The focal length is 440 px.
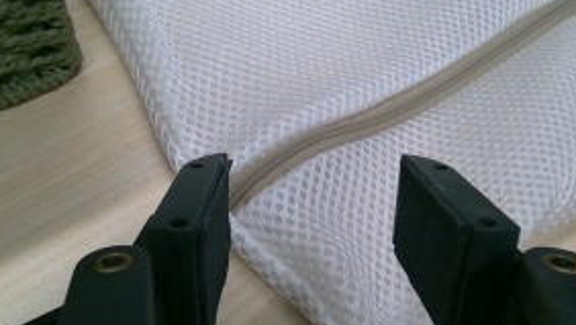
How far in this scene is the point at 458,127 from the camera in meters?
0.192

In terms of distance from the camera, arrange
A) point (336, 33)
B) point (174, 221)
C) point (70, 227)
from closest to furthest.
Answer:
point (174, 221)
point (70, 227)
point (336, 33)

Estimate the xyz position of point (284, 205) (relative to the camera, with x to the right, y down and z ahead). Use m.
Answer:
(-0.001, 0.015, 0.151)

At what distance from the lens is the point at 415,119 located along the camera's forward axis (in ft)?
0.621

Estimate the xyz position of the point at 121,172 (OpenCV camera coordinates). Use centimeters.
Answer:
(-5.9, 0.4, 15.7)

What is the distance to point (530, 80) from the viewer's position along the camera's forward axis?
0.210 meters

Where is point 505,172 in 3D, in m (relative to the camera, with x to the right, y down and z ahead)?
(0.090, 0.004, 0.183)

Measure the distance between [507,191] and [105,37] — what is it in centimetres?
17.6

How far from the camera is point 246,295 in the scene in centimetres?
14.2

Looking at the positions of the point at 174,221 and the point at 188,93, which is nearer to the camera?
the point at 174,221

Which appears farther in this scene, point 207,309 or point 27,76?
point 27,76

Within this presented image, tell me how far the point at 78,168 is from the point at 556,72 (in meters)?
0.215

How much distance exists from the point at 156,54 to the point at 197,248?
115mm

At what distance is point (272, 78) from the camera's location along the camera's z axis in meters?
0.174

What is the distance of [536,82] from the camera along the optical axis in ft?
0.687

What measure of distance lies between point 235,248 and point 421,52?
11.6 centimetres

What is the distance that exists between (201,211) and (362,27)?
14.4 cm

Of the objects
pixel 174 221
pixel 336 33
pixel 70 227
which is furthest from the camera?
pixel 336 33

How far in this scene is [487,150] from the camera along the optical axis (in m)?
0.188

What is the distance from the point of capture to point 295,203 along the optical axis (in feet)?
0.498

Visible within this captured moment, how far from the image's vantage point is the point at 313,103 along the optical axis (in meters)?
0.170

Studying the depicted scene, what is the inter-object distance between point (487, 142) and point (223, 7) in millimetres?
126
